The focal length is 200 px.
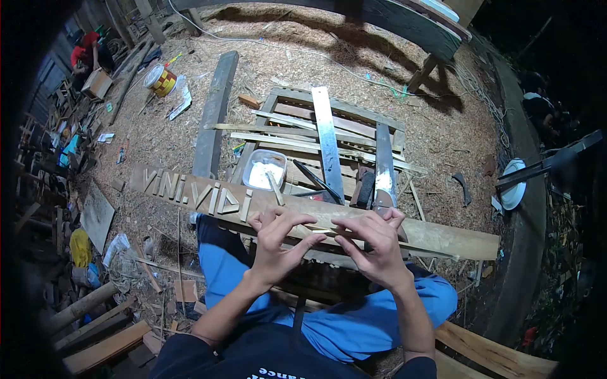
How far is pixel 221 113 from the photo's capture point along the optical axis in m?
0.845

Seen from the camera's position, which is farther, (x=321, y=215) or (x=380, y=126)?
(x=380, y=126)

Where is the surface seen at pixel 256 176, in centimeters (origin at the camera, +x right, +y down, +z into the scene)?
(-13.4, -4.6, 46.6)

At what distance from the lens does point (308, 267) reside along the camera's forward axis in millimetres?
772

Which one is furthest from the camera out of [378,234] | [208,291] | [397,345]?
[208,291]

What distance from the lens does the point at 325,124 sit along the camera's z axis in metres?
0.446

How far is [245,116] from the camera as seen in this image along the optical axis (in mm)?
887

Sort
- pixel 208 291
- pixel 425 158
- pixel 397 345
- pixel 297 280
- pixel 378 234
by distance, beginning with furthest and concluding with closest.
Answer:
pixel 425 158 → pixel 297 280 → pixel 208 291 → pixel 397 345 → pixel 378 234

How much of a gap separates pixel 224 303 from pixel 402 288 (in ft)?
0.985

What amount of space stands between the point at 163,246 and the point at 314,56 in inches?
53.79

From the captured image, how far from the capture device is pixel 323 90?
44.4cm

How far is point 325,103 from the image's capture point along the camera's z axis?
1.464 ft

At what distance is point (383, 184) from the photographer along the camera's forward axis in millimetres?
415

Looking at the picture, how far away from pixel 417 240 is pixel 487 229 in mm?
1076

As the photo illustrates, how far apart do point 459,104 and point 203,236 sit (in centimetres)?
176.3

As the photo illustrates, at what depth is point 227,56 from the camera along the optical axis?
0.887 m

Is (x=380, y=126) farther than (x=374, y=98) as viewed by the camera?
No

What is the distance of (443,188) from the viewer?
0.890 metres

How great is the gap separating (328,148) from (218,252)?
1.318 ft

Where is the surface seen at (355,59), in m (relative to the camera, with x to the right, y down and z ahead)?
(0.276, -0.837, 0.970)

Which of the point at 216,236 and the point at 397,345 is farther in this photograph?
the point at 216,236

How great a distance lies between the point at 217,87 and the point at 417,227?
3.625ft

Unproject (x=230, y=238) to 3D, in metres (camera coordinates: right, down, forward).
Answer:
(-0.218, 0.117, 0.490)
